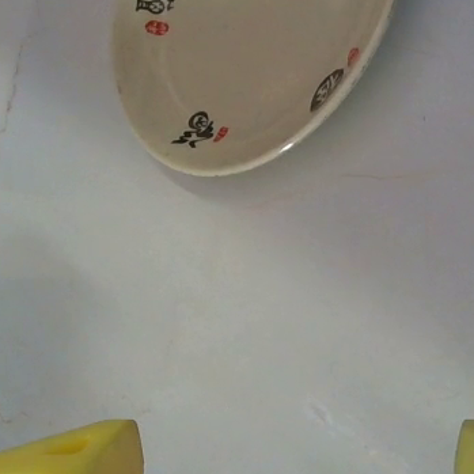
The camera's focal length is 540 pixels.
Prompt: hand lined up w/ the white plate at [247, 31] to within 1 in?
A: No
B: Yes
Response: A

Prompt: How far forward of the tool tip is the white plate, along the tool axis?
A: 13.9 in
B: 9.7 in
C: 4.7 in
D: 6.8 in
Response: D

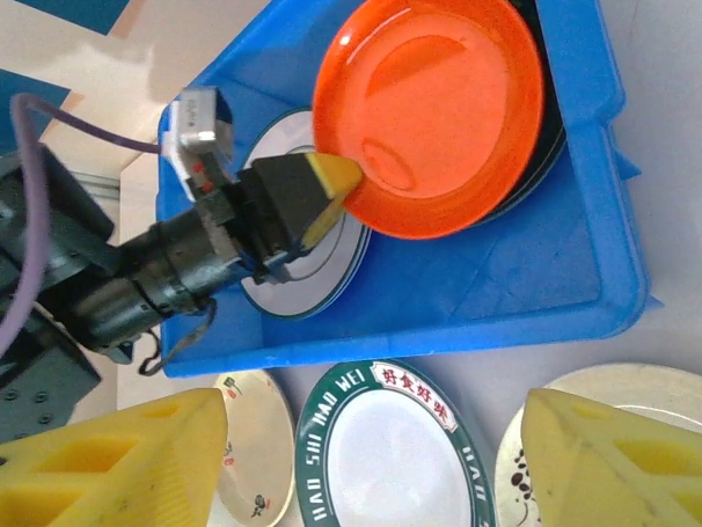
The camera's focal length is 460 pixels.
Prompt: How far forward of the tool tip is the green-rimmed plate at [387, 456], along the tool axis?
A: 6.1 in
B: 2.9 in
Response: A

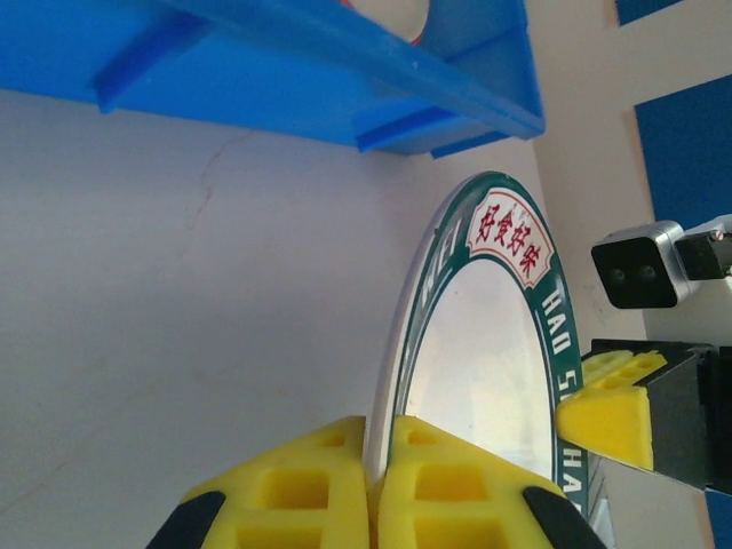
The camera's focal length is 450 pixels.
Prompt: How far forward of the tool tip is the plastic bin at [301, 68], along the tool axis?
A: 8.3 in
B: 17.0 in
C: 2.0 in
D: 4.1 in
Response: D

